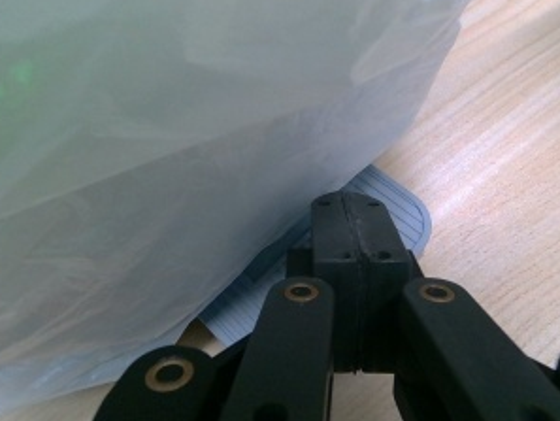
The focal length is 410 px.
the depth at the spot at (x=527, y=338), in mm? 101
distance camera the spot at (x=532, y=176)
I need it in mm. 129
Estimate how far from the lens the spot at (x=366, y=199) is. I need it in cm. 10.1
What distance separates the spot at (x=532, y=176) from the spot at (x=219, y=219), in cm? 10.8
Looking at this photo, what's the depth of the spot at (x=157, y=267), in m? 0.079
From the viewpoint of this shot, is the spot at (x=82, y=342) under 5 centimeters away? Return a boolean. false
